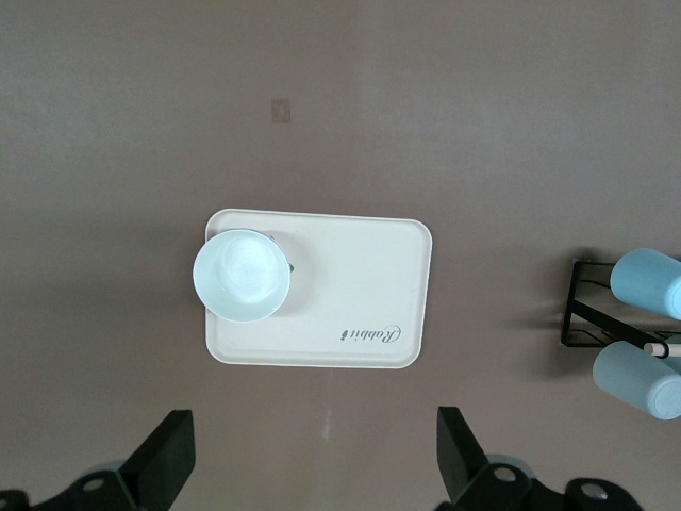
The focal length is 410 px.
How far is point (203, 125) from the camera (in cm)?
52.8
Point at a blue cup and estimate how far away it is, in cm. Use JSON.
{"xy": [650, 282], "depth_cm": 47.4}
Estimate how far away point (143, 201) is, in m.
0.542
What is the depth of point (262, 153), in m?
0.541
